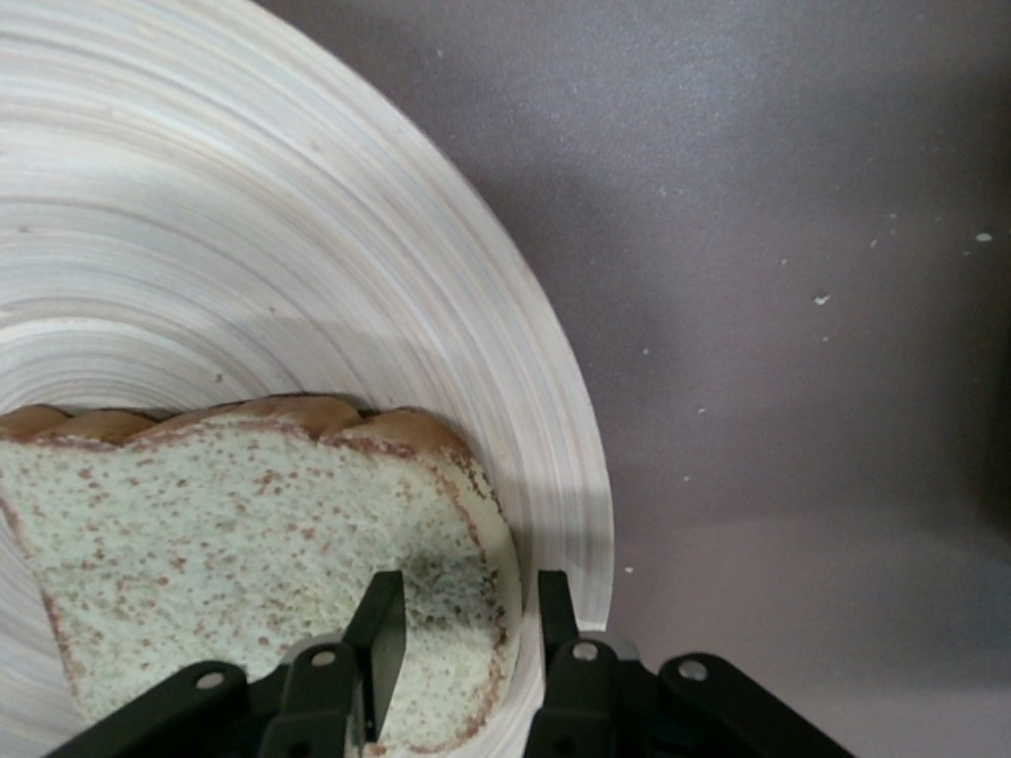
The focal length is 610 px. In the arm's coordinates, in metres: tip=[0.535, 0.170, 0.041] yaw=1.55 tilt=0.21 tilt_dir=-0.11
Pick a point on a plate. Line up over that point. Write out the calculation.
Plate: at (229, 228)
Where the gripper would land: (469, 603)
Error right in the image ≈ -0.057 m
Error up in the image ≈ 0.097 m
Image right, in the arm's axes = (cos(yaw), sin(yaw)) = (cos(1.55), sin(1.55)) = (0.021, 1.000)
Image up, in the arm's axes = (-sin(yaw), cos(yaw)) = (-1.000, 0.021)
Move = error right · image right + error up · image up = -0.057 · (0.021, 1.000) + 0.097 · (-1.000, 0.021) = (-0.098, -0.055) m
Goal = tip + move = (0.535, 0.170) + (-0.098, -0.055) = (0.437, 0.115) m
Distance to move = √((-0.098)² + (-0.055)²) = 0.112 m
Lined up before moving (within 0.02 m)? 0.112 ≥ 0.02, so no
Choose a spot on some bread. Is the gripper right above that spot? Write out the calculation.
Bread: at (226, 532)
Where the gripper would land: (469, 603)
Error right in the image ≈ -0.065 m
Error up in the image ≈ 0.019 m
Image right, in the arm's axes = (cos(yaw), sin(yaw)) = (cos(1.55), sin(1.55)) = (0.021, 1.000)
Image up, in the arm's axes = (-sin(yaw), cos(yaw)) = (-1.000, 0.021)
Move = error right · image right + error up · image up = -0.065 · (0.021, 1.000) + 0.019 · (-1.000, 0.021) = (-0.020, -0.065) m
Goal = tip + move = (0.535, 0.170) + (-0.020, -0.065) = (0.515, 0.105) m
Distance to move = √((-0.020)² + (-0.065)²) = 0.068 m
Lined up (within 0.02 m)? 0.068 ≥ 0.02, so no
